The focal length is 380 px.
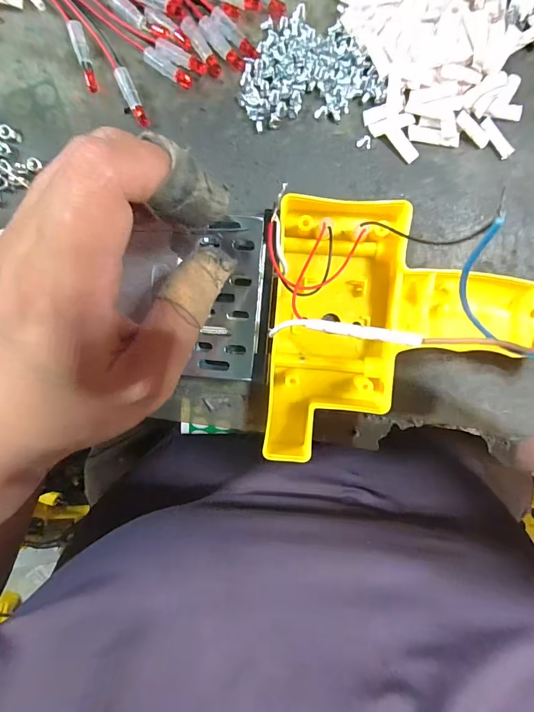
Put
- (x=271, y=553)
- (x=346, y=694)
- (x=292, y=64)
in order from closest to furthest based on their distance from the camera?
(x=346, y=694)
(x=271, y=553)
(x=292, y=64)

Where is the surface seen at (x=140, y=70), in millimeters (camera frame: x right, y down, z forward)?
(-63, -142, 187)

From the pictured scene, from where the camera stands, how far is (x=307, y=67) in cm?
18.4

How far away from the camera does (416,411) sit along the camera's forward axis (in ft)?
0.689

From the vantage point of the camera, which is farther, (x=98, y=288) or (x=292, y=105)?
(x=292, y=105)

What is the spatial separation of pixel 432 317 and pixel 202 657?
0.169 metres

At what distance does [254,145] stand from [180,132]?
0.038 metres

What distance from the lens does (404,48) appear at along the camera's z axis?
18.0cm

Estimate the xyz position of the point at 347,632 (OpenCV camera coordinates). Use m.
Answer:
(0.029, 0.098, 0.138)

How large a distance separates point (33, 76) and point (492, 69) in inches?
8.94

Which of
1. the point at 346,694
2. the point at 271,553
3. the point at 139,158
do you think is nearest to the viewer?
the point at 139,158

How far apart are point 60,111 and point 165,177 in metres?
0.130

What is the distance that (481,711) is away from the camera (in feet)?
0.390

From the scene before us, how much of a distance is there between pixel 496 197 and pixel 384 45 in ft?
0.304

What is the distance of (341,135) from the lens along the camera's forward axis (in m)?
0.193

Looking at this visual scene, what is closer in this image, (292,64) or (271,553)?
(271,553)

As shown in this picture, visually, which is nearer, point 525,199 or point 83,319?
point 83,319

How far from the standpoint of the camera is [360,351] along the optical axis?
0.651 ft

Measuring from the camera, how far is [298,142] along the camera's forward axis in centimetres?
19.2

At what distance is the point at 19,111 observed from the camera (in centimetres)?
18.6

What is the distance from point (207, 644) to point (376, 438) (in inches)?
4.85

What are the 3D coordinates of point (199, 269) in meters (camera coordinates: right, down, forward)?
(-0.024, -0.031, 0.137)

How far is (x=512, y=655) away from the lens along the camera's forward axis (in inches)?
5.19
